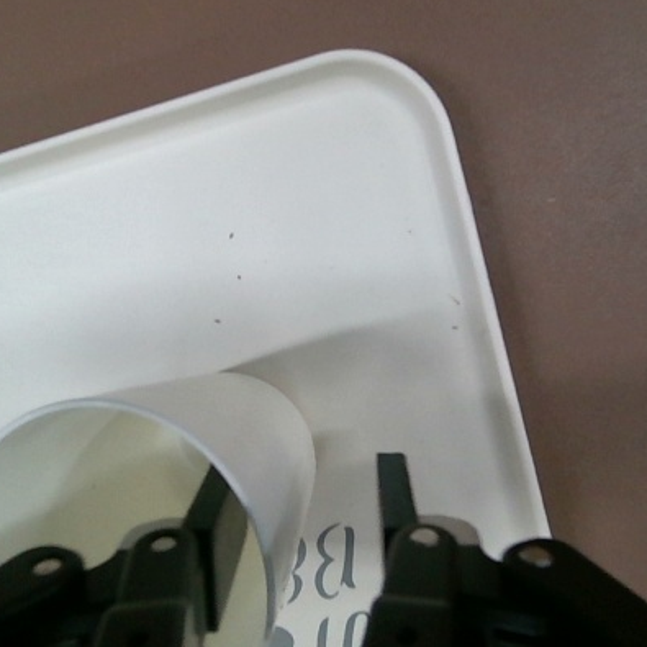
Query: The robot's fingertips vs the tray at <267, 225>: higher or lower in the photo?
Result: lower
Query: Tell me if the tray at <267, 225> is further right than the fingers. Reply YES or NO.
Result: NO
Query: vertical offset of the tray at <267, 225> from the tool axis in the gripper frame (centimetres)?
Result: up 6.4 centimetres
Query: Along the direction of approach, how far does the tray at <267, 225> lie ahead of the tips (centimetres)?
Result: approx. 5.7 centimetres
